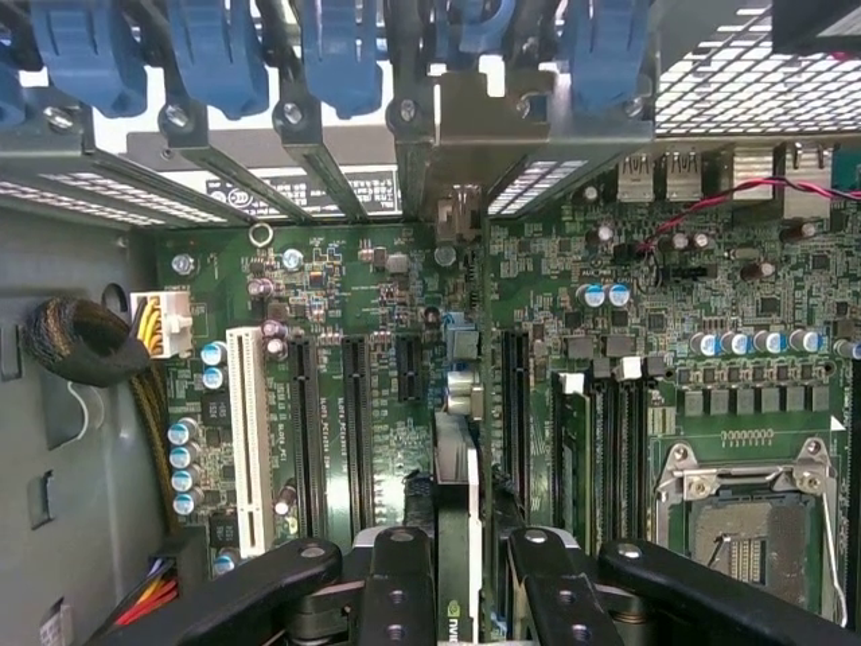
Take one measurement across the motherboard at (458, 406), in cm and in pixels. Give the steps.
True size: about 27.4 cm
Edge pixels: (169, 404), (851, 411)
Size in pixels = sqrt((851 - 169)^2 + (411 - 404)^2) = 682 px
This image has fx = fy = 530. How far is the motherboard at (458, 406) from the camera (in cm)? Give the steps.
Distance from the camera = focal length * true size / size in pixels = 530 * 27.4 / 682 = 21.3 cm
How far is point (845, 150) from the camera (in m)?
0.187
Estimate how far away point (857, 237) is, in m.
0.210
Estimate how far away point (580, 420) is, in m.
0.187
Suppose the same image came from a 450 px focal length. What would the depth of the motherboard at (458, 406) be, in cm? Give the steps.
Distance from the camera = focal length * true size / size in pixels = 450 * 27.4 / 682 = 18.1 cm
